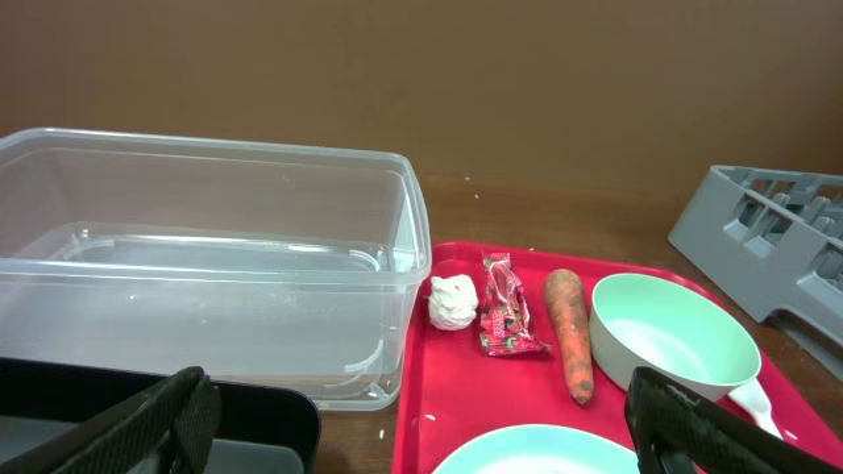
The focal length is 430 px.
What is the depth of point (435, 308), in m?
0.34
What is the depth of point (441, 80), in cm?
55.6
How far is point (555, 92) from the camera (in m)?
0.58
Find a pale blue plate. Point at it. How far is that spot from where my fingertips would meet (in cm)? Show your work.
Where the fingertips would meet: at (418, 389), depth ≈ 9.5 cm
Pale blue plate: at (524, 448), depth ≈ 25.4 cm
Ahead = object depth − fingertip depth = 25.4 − 9.5 = 15.9 cm
Right of the fingertips ≈ 6.2 cm
Down from the fingertips ≈ 9.2 cm
Total distance = √(ahead² + right² + down²) = √(15.9² + 6.2² + 9.2²) = 19.4 cm
